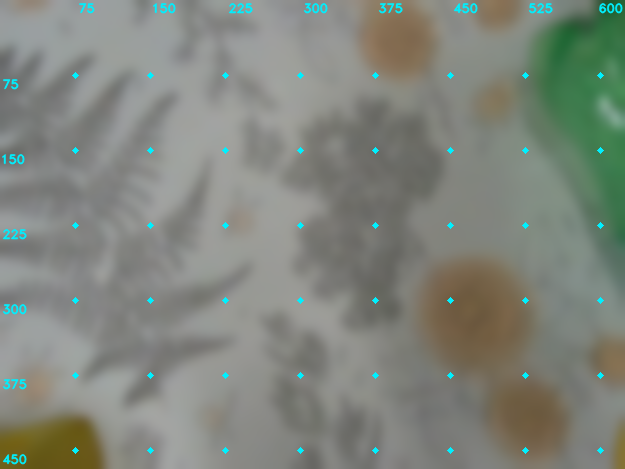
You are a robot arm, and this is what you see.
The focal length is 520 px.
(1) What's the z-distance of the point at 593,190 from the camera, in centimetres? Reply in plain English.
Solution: Looking through the camera, the point at 593,190 is about 18.3 cm away.
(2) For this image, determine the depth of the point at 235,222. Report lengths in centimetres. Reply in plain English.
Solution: The z-distance from the camera to the point at 235,222 is 19.9 cm.
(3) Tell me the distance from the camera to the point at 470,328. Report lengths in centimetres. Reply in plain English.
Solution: The scene depth at the point at 470,328 is 18.5 cm.
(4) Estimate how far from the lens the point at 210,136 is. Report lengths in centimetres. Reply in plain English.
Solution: Seen from the camera, the point at 210,136 lies at a depth of 20.3 cm.
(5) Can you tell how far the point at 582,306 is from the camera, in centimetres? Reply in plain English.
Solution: Seen from the camera, the point at 582,306 lies at a depth of 18.0 cm.
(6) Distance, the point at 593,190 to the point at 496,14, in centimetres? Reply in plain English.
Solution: In the real scene, the point at 593,190 and the point at 496,14 are separated by 7.5 cm, point to point.
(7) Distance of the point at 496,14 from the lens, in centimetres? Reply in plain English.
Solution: The point at 496,14 sits 19.1 cm from the camera.
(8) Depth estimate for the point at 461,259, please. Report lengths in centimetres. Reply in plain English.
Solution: Relative to the camera, the point at 461,259 sits at a depth of 18.7 cm.
